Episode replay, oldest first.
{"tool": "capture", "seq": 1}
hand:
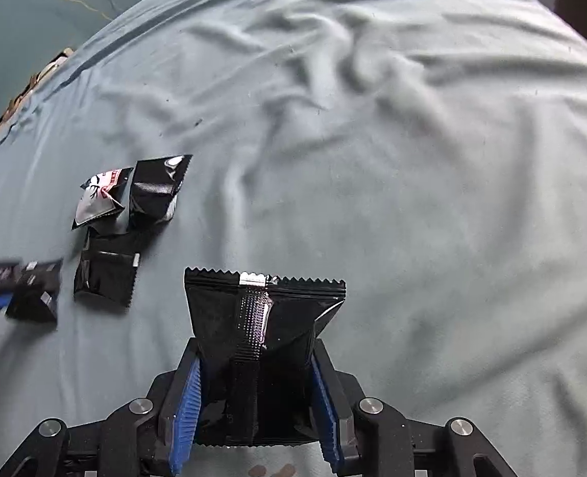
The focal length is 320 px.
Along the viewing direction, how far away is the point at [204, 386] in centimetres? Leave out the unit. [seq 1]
9.5
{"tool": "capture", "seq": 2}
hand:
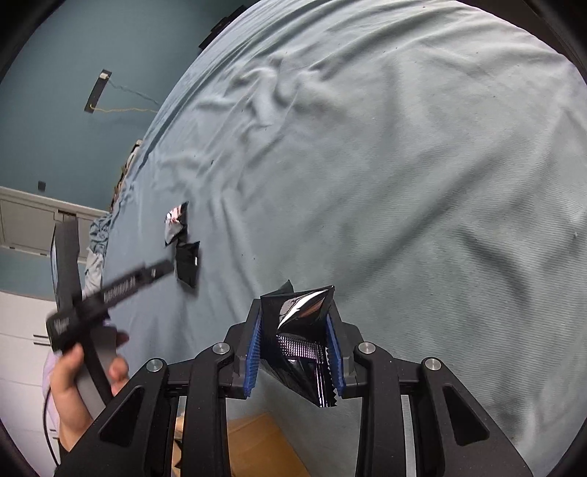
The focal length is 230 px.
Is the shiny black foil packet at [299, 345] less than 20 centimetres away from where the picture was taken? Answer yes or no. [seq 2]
yes
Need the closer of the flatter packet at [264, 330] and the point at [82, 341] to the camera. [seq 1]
flatter packet at [264, 330]
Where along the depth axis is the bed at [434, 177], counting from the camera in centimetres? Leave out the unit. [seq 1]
16.8
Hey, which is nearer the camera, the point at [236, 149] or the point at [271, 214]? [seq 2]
point at [271, 214]
